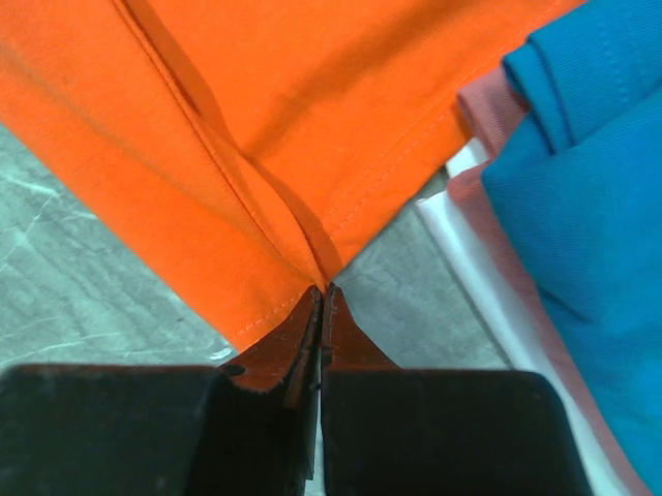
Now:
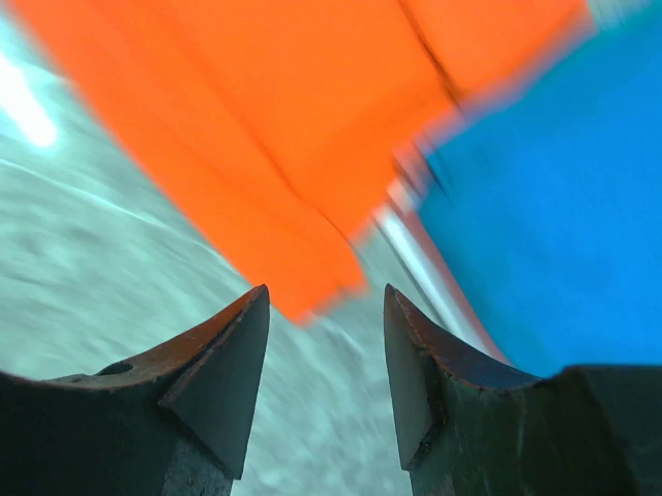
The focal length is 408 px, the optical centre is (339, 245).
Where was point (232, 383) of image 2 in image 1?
on the gripper
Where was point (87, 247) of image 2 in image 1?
out of view
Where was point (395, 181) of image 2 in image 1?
[459, 140]
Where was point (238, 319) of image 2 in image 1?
on the gripper
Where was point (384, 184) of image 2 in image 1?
[437, 145]
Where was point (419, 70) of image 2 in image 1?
out of view
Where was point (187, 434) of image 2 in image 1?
on the gripper
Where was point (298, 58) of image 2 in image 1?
out of view
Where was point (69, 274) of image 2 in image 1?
out of view
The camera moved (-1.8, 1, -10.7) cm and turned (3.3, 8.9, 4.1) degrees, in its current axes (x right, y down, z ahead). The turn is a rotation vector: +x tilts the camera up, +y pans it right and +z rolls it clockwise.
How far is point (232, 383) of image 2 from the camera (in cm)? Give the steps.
Same point in image 1: it moves with the camera, so can't triangulate
Depth by eye ≈ 10.1 cm
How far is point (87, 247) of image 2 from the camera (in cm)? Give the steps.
Same point in image 1: out of view, so can't triangulate
Depth by eye ≈ 22.5 cm
